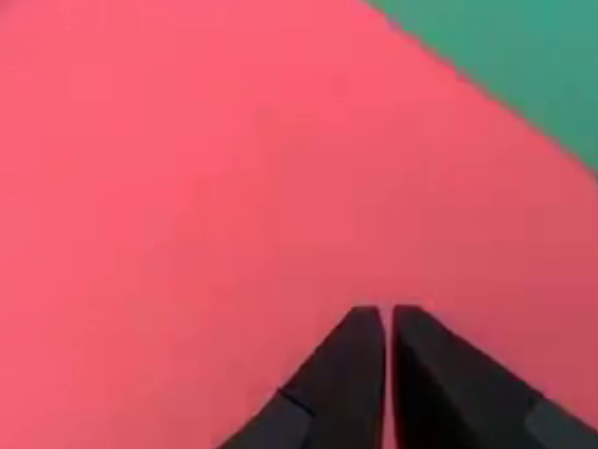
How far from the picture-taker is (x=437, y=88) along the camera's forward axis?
5.40 inches

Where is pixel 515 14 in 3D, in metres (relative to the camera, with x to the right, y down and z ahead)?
(0.042, -0.041, 0.136)

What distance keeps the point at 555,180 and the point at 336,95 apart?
4.5 centimetres

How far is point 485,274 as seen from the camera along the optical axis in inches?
5.03

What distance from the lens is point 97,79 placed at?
6.09 inches

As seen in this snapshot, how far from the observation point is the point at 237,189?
0.142 meters

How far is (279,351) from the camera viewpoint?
0.438 ft

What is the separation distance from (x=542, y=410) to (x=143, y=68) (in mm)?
113

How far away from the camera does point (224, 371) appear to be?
0.444 feet

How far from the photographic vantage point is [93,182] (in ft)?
0.492

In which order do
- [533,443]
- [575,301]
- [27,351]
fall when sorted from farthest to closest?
[27,351], [575,301], [533,443]

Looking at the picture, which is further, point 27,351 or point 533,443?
point 27,351

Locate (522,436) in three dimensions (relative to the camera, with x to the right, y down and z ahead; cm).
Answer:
(2.1, 2.0, 6.5)

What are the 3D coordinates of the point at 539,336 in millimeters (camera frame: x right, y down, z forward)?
(43, 20, 124)

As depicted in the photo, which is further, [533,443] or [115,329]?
[115,329]

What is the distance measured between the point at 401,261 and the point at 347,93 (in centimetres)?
3.6

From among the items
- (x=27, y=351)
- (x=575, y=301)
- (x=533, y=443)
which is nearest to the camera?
(x=533, y=443)

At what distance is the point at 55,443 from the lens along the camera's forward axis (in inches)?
5.52

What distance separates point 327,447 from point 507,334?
71mm

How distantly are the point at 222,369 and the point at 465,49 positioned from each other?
7.8 centimetres

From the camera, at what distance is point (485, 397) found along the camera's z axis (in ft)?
0.242

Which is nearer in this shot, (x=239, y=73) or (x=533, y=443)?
(x=533, y=443)
